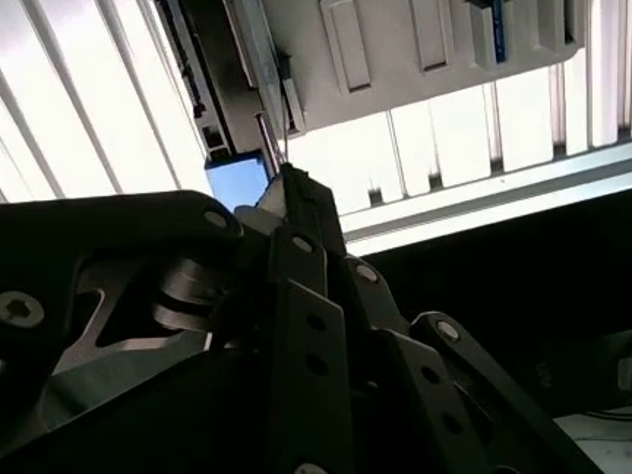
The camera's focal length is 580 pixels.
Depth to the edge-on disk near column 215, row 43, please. Depth: 0.180 m.
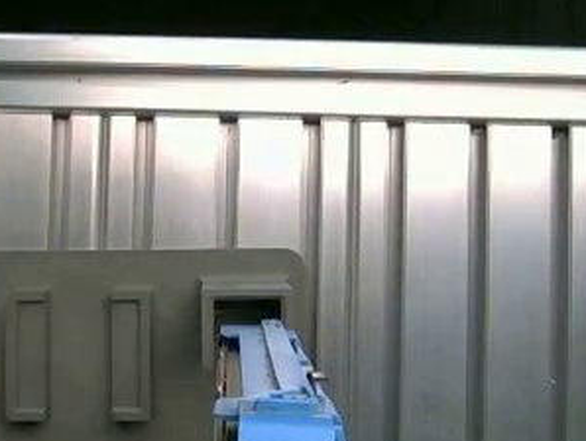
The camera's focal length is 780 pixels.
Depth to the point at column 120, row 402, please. Depth: 0.349 m.
